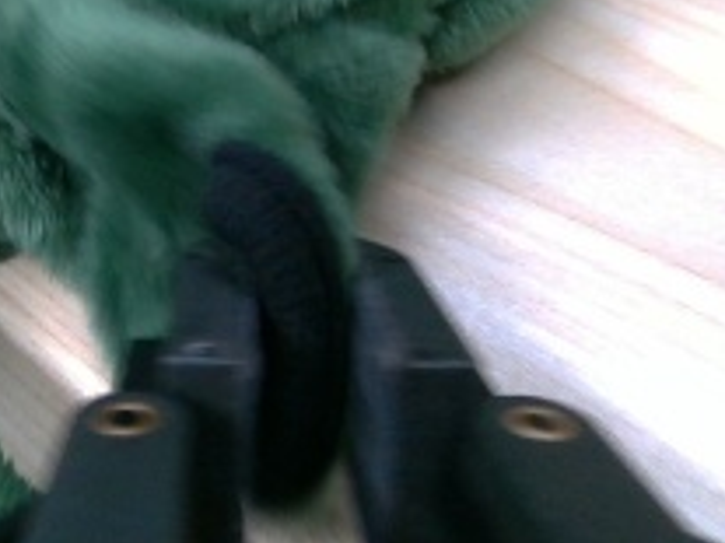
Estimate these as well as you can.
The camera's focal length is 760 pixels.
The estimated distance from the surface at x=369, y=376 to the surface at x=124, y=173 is 4 cm.
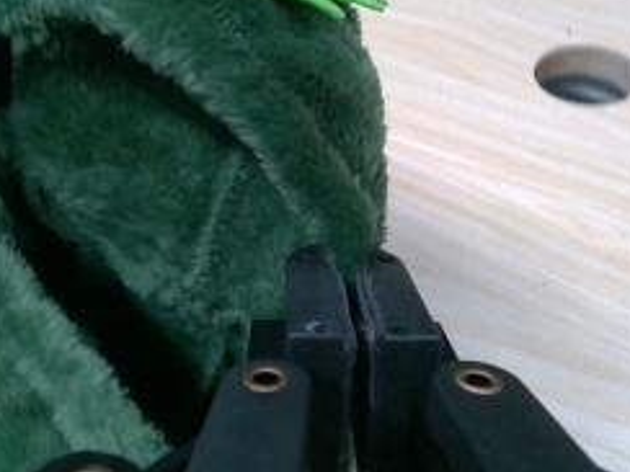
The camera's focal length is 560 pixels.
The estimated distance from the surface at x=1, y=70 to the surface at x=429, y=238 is 17 cm.
